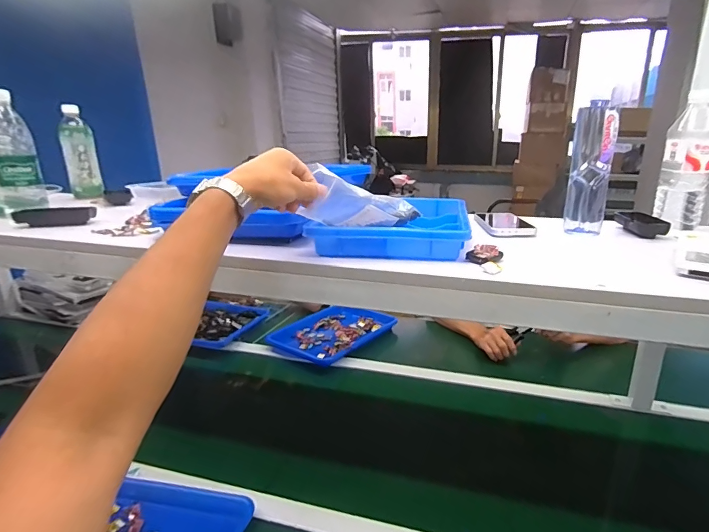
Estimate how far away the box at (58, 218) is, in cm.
69.6
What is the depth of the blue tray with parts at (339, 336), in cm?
115.4
